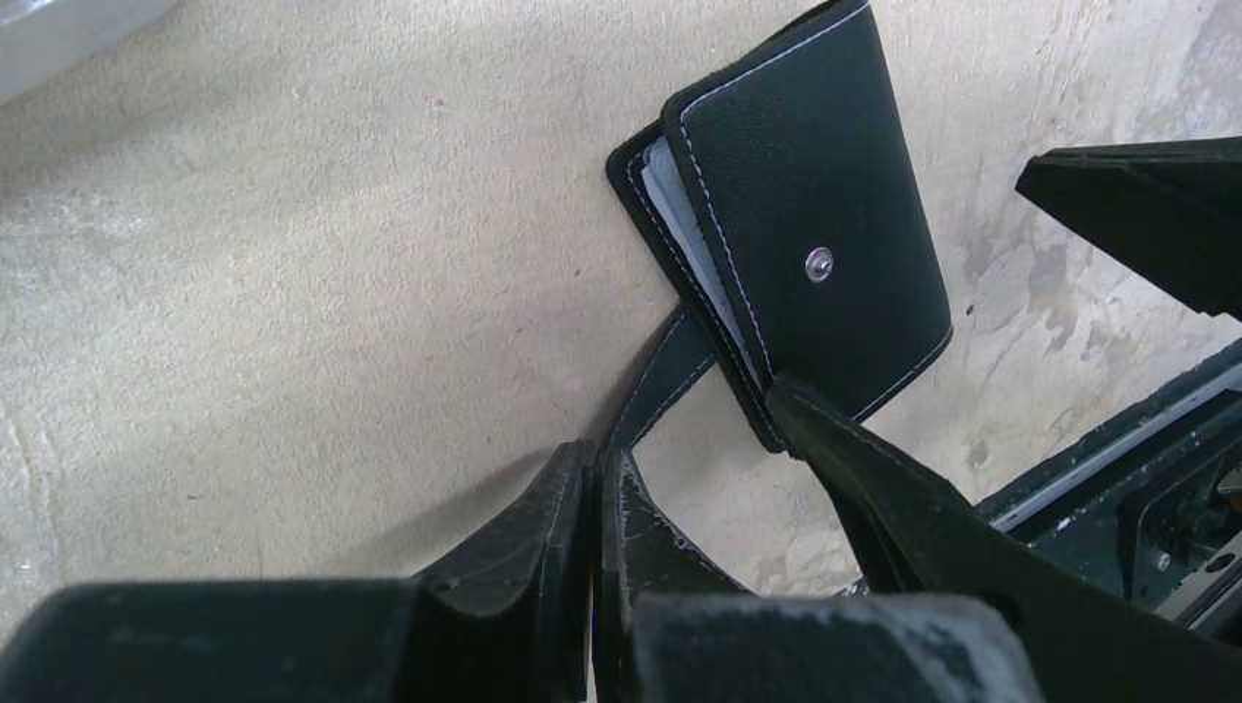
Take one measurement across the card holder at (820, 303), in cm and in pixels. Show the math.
Physical size ~ 7.2 cm
Edges: (686, 302), (912, 171)
Size in the image = sqrt((912 - 686)**2 + (302 - 171)**2) = 261 px
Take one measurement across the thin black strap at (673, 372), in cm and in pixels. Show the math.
Physical size ~ 3.6 cm
Edges: (638, 441), (700, 323)
Size in the image = sqrt((700 - 638)**2 + (441 - 323)**2) = 133 px
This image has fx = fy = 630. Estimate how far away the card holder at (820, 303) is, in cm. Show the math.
Depth = focal length * physical size / size in the image = 630 * 7.2 / 261 = 17.4 cm
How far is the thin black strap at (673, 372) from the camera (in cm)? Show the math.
Depth = focal length * physical size / size in the image = 630 * 3.6 / 133 = 17.1 cm
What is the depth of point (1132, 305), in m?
0.282
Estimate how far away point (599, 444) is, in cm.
16.9
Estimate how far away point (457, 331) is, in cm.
14.4
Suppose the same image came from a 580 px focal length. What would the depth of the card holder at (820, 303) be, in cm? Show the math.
Depth = focal length * physical size / size in the image = 580 * 7.2 / 261 = 16.0 cm
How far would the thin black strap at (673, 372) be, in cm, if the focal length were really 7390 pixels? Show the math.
Depth = focal length * physical size / size in the image = 7390 * 3.6 / 133 = 200.0 cm
